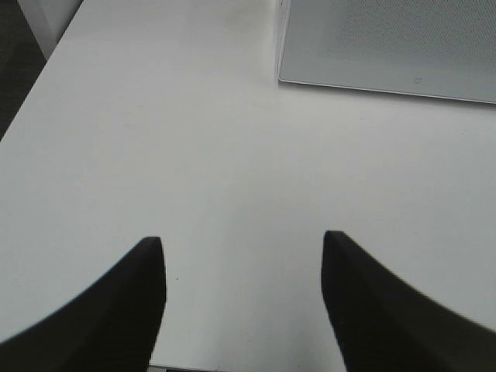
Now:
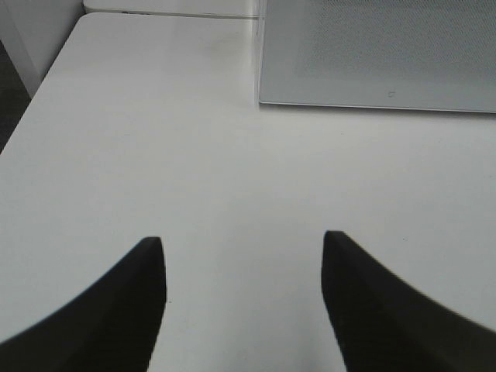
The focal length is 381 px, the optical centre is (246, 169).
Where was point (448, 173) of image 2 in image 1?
[465, 169]
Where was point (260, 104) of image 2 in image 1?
[279, 81]
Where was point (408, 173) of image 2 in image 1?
[424, 166]
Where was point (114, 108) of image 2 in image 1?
[128, 75]
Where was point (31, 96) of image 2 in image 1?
[45, 56]
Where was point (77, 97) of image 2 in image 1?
[92, 61]
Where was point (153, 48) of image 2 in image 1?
[171, 14]
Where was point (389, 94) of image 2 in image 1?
[413, 82]
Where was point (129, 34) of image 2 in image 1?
out of view
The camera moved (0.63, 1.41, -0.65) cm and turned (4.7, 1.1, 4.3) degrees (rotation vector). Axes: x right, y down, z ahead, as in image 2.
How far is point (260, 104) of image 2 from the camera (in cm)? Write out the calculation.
Same point in image 1: (279, 81)
Lens distortion: small
Without the rotation = (279, 81) rotated by (-4.7, -1.1, -4.3) degrees = (266, 112)
Shift in y = 112 - 104 = 8 px, too small to triangulate
Estimated depth: about 55.1 cm
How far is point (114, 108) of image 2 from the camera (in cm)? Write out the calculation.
Same point in image 1: (128, 75)
Lens distortion: small
Without the rotation = (128, 75) rotated by (-4.7, -1.1, -4.3) degrees = (116, 116)
Shift in y = 116 - 108 = 8 px, too small to triangulate
Estimated depth: about 53.7 cm
